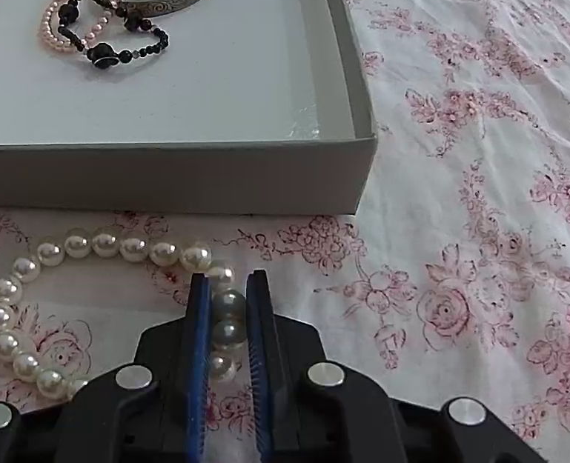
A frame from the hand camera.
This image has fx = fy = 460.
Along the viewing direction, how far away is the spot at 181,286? roughly 13.2 centimeters
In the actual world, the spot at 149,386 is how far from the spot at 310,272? roughly 7.2 centimeters
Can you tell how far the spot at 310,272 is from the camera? roughly 13.8 centimeters
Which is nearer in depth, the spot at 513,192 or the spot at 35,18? the spot at 513,192
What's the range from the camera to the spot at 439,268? roughly 14.1 centimeters
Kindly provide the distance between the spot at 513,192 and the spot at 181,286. roughly 12.4 centimeters
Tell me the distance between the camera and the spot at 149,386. roughly 7.4 centimeters
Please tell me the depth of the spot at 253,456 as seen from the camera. roughly 10.8 centimeters
